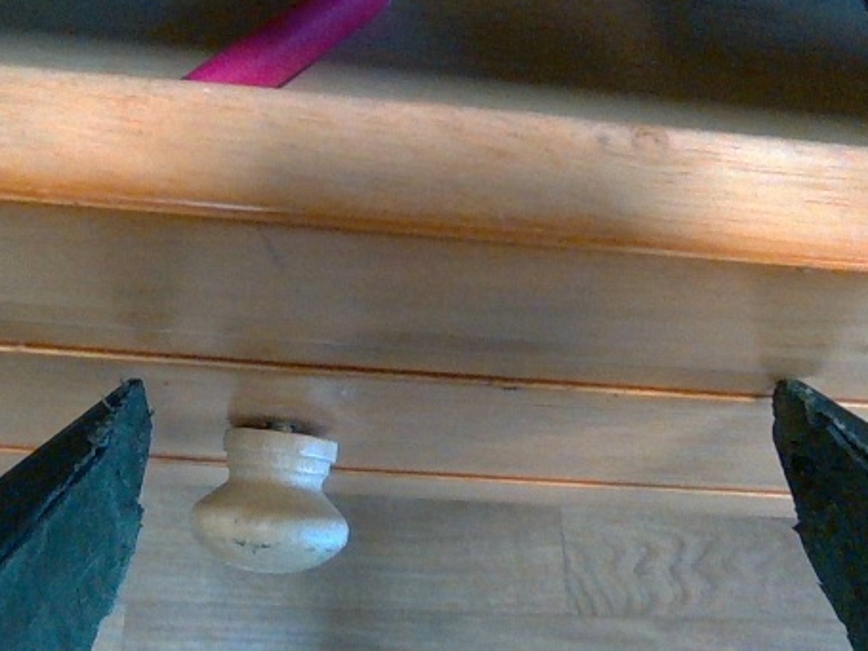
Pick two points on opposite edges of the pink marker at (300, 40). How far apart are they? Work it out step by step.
Actual span ≈ 1.4 cm
Endpoints: (283, 14), (314, 62)
Span in the image = √((314 − 283)² + (62 − 14)²) = 57 px
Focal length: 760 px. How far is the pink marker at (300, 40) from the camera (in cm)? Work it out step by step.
Distance = focal length × actual span ÷ span in the image = 760 × 1.4 ÷ 57 = 18.7 cm
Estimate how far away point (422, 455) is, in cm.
12.8
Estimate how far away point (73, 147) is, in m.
0.065
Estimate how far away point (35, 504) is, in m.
0.074
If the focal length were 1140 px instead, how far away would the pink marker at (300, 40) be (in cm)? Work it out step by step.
Distance = focal length × actual span ÷ span in the image = 1140 × 1.4 ÷ 57 = 28.0 cm
